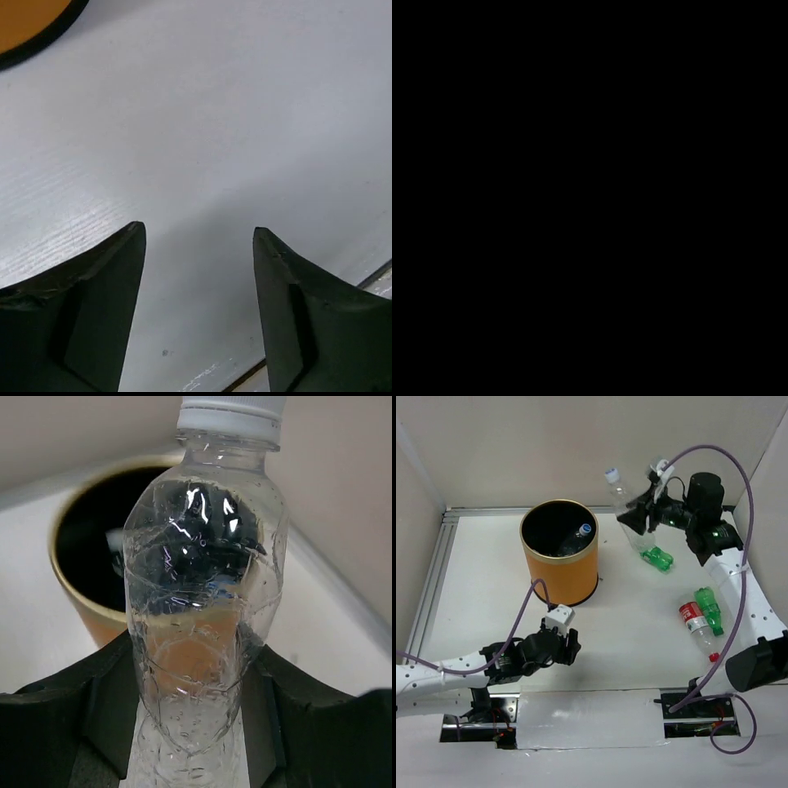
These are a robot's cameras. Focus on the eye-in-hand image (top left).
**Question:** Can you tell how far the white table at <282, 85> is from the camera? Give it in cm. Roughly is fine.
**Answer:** 28 cm

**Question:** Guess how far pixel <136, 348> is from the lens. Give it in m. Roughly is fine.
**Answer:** 0.23 m

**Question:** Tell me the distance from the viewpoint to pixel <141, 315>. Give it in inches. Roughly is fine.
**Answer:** 9 in

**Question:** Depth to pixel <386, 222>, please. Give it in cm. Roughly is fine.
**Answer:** 27 cm

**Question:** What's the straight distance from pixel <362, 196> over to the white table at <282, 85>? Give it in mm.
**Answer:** 110 mm

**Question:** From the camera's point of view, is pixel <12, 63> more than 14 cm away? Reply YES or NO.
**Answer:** YES

